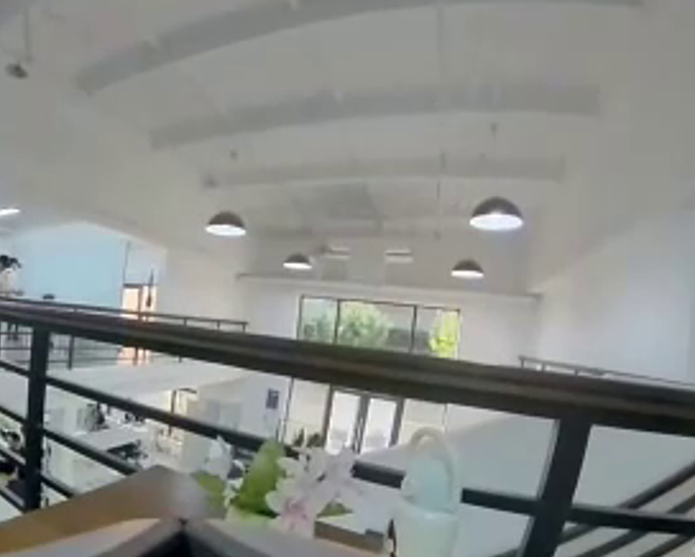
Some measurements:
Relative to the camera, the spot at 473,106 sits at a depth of four hundred thirteen centimetres.
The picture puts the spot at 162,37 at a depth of three hundred eight centimetres.
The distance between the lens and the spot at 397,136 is four hundred seventy-three centimetres.
